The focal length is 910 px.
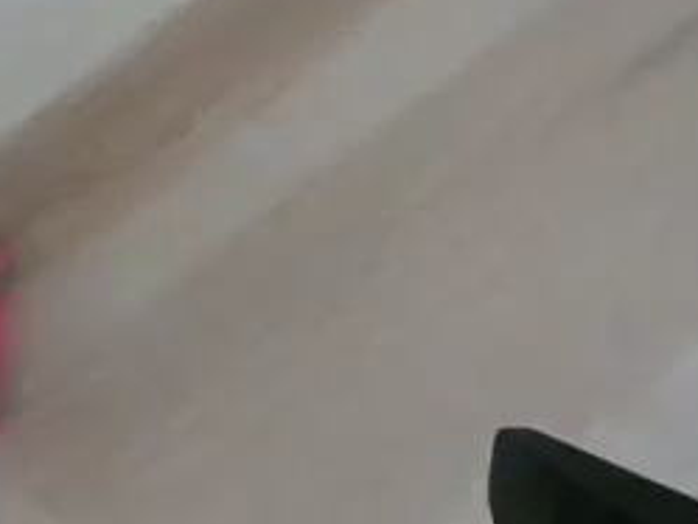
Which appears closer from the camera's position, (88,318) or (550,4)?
(88,318)

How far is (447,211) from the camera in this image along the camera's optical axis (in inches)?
8.52

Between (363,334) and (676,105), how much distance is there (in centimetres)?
8.9

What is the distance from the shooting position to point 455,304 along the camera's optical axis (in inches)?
8.74

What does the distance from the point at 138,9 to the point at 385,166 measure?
0.064 m

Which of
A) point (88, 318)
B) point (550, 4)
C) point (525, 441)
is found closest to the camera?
point (525, 441)

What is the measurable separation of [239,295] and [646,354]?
4.12 inches

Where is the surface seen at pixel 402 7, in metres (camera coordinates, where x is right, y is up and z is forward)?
(0.010, 0.054, 0.203)

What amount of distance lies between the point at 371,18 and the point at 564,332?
3.51 inches

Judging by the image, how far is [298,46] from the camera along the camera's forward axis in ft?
0.648

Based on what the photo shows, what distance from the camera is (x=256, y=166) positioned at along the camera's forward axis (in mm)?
200

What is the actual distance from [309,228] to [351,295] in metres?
0.019

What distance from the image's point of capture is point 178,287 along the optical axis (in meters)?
0.199

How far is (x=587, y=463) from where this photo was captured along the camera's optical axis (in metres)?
0.098

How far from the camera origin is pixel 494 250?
222mm

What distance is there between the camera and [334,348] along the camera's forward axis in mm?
215

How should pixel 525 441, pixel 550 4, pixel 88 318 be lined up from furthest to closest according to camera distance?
pixel 550 4 → pixel 88 318 → pixel 525 441

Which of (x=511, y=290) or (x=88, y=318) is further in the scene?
(x=511, y=290)

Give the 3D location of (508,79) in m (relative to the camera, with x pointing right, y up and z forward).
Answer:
(0.034, 0.040, 0.215)

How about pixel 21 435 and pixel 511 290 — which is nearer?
pixel 21 435

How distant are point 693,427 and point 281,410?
0.109 m

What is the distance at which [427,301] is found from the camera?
22.0 cm

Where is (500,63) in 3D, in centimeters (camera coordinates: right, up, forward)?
(3.2, 4.3, 21.3)
